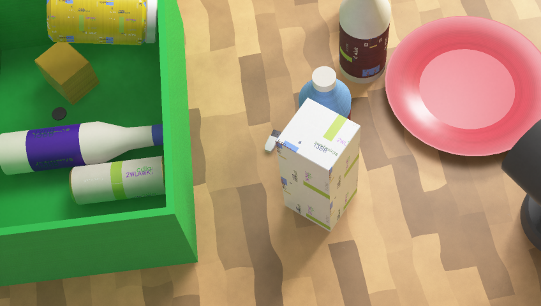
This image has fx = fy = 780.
### What is the depth value of the can at (x=117, y=180)? Roughly is fine.
106 centimetres

### What's the depth to the spot at pixel (x=342, y=39)? Roughly is fine.
109 centimetres

### Where along the depth axis is the box at (x=319, y=163), counting from the camera? Roughly is fine.
89 centimetres

### Give me the depth of the coin at (x=59, y=113). Roughly is fine.
117 centimetres

### Depth reading at the USB stick at (x=271, y=141)? Roughly is fine.
111 centimetres

### please estimate depth for the spot at pixel (x=437, y=51)
Roughly is fine.
117 centimetres

